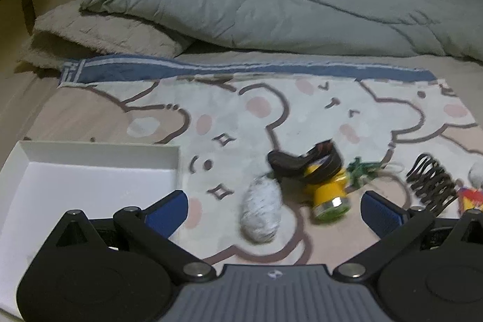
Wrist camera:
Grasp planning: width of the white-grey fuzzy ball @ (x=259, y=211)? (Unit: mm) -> 51
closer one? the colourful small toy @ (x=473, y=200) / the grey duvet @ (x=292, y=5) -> colourful small toy
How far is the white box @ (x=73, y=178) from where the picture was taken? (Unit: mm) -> 328
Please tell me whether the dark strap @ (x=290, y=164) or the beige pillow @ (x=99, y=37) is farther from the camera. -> beige pillow
